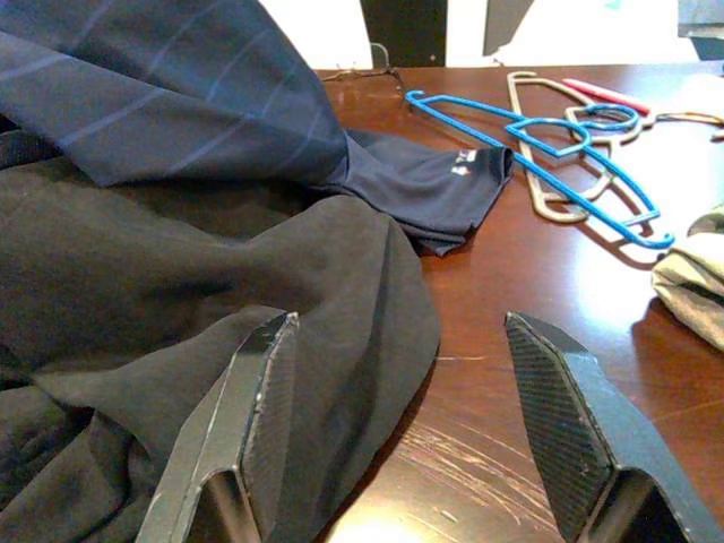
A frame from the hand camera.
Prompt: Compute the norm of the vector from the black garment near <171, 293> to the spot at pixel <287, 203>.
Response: 9.4 cm

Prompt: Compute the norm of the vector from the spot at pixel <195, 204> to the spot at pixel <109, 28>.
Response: 8.0 cm

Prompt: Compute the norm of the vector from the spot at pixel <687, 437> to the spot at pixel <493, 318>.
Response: 10.1 cm

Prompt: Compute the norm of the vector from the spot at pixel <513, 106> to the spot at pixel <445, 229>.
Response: 27.4 cm

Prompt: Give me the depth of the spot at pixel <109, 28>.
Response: 19.6 cm

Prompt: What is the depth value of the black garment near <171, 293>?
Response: 18.0 cm

